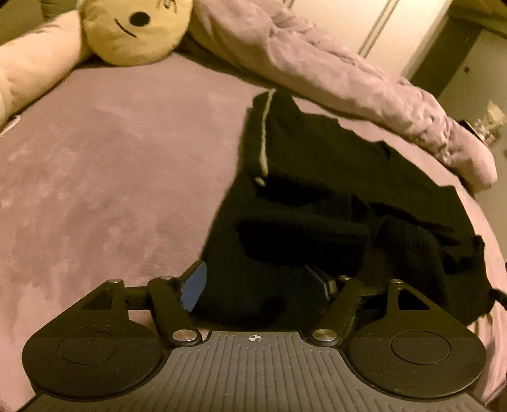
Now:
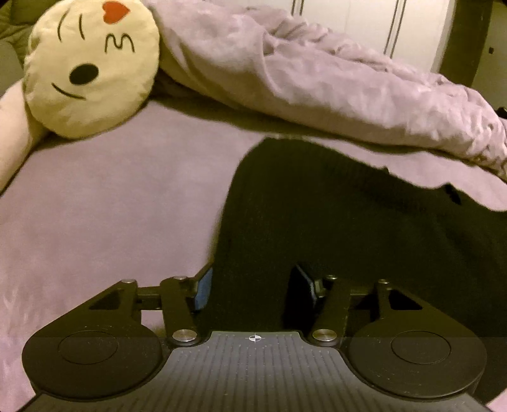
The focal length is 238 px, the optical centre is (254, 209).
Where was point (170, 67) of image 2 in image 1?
[196, 31]
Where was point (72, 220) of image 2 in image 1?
[133, 108]
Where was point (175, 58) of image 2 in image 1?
[203, 25]
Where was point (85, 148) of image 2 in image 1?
[129, 72]
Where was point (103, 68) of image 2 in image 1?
[153, 18]
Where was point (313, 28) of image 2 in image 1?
[301, 22]
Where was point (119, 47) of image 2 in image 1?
[167, 6]
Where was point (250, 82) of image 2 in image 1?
[256, 52]
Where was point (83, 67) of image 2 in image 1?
[139, 14]
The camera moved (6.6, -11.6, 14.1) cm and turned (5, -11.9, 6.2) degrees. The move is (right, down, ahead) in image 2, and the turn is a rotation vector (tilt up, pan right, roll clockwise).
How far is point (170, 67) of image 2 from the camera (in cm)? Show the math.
In image 1: (196, 31)
Lens distortion: too large to triangulate
Depth ≈ 34.9 cm
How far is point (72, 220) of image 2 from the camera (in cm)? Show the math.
In image 1: (133, 108)
Lens distortion: too large to triangulate
Depth ≈ 19.6 cm
